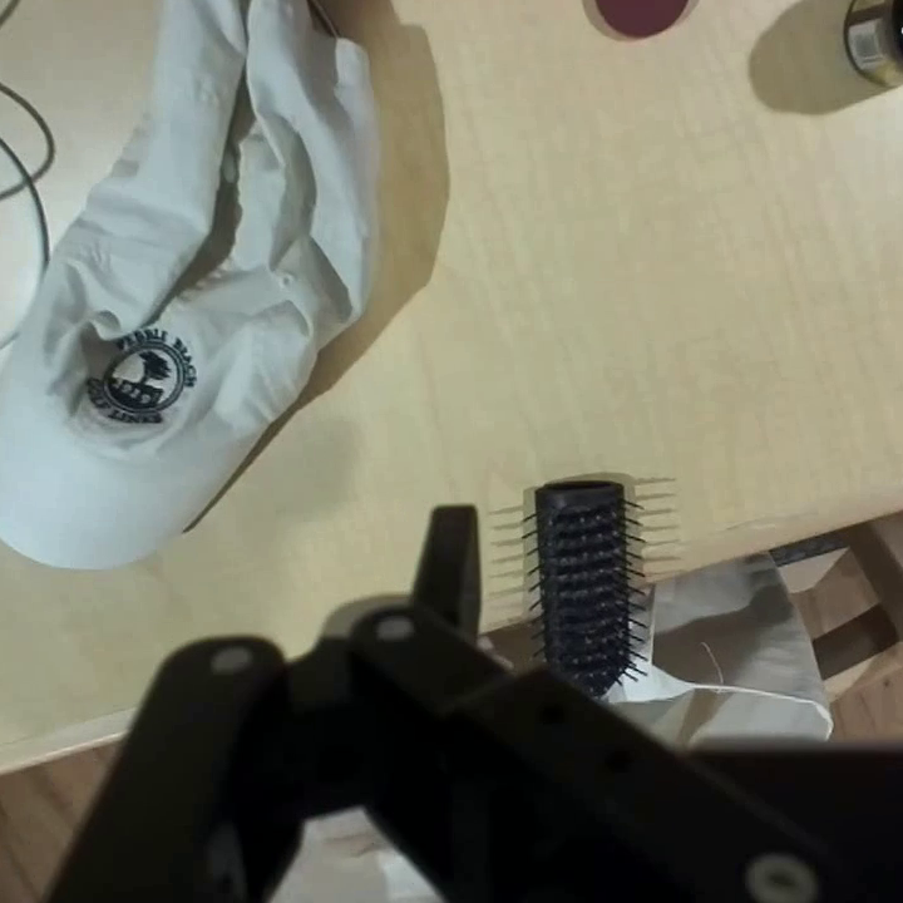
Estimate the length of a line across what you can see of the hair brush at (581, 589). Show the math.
Actual span ≈ 5.2 cm
Endpoints: (533, 595), (634, 583)
Apparent span = √((634 - 533)² + (595 - 583)²) = 102 px
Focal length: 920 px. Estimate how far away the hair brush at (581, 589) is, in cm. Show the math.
Distance = focal length · actual span / apparent span = 920 · 5.2 / 102 = 46.9 cm
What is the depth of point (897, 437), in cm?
46.1
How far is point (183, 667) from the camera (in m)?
0.105
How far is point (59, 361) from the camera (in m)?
0.402
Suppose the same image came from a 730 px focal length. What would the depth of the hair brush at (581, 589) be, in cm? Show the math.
Distance = focal length · actual span / apparent span = 730 · 5.2 / 102 = 37.2 cm
